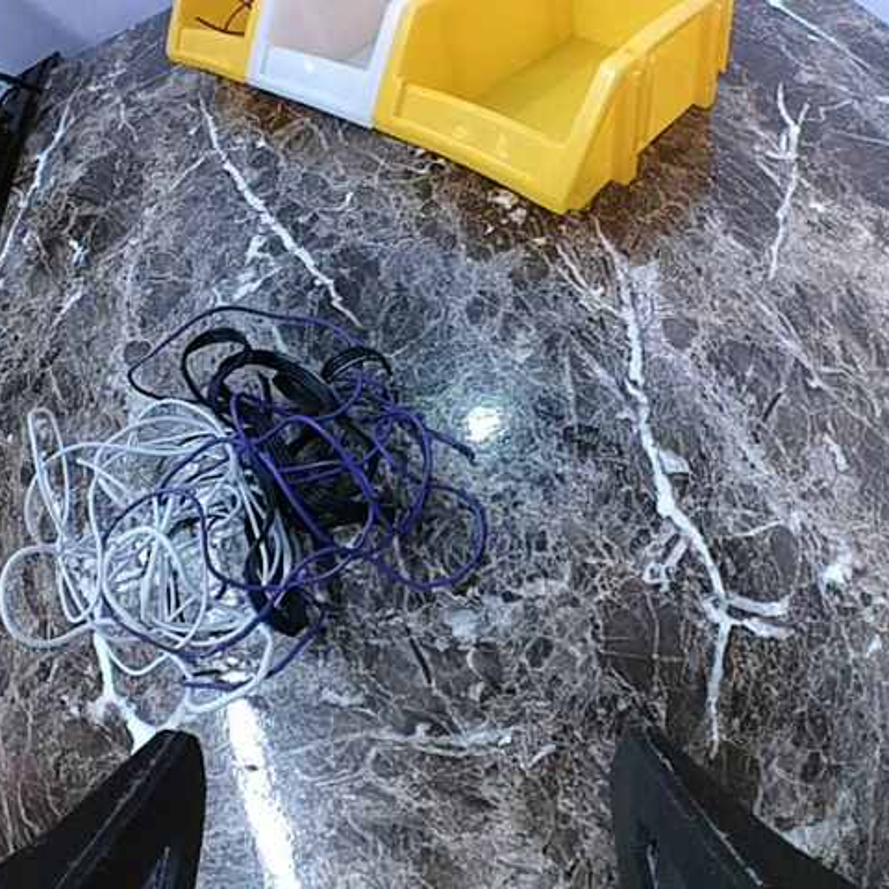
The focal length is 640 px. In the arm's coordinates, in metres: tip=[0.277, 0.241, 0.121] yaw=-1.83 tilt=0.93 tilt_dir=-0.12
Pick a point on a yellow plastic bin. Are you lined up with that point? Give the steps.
Yellow plastic bin: pixel (543, 93)
Where the gripper would land if lowered vertically: (470, 755)
Error right in the image ~ 0.063 m
Error up in the image ~ 0.329 m
Image right, in the arm's axes = (cos(yaw), sin(yaw)) = (cos(-1.83), sin(-1.83)) = (-0.256, -0.967)
Image up, in the arm's axes = (-sin(yaw), cos(yaw)) = (0.967, -0.256)
Move = error right * image right + error up * image up = 0.063 * (-0.256, -0.967) + 0.329 * (0.967, -0.256) = (0.302, -0.145) m
Target = tip + move = (0.277, 0.241) + (0.302, -0.145) = (0.579, 0.096) m
Length of the move = sqrt(0.302**2 + (-0.145)**2) = 0.335 m
Lined up (within 0.02 m)? 0.335 >= 0.02, so no
